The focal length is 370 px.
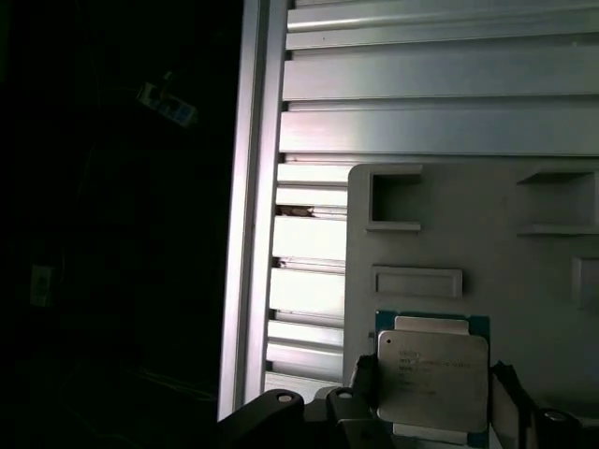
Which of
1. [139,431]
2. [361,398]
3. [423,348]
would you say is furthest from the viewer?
[139,431]

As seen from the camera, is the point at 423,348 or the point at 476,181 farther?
the point at 476,181

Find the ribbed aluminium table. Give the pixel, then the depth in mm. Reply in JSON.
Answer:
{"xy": [421, 112], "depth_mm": 246}

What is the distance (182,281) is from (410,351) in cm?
102.4

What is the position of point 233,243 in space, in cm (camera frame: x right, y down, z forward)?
(-4.6, 0.9, 26.7)

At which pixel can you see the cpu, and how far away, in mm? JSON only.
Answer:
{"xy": [432, 375], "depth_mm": 155}

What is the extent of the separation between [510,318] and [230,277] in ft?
0.602

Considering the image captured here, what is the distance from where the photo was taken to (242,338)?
0.863 feet

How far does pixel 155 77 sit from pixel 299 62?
1.050 m

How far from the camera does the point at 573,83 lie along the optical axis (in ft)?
0.740

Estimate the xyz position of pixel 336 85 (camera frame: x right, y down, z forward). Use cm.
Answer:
(2.7, -10.2, 25.9)

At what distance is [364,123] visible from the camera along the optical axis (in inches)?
10.00

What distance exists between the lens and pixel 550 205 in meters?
0.220

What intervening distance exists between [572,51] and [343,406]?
0.252 meters

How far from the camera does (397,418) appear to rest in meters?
0.157

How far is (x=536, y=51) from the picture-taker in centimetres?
23.1

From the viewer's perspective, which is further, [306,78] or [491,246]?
[306,78]

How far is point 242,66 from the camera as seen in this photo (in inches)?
10.68

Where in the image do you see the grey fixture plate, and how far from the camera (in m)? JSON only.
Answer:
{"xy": [524, 263], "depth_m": 0.224}

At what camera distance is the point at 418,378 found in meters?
0.157
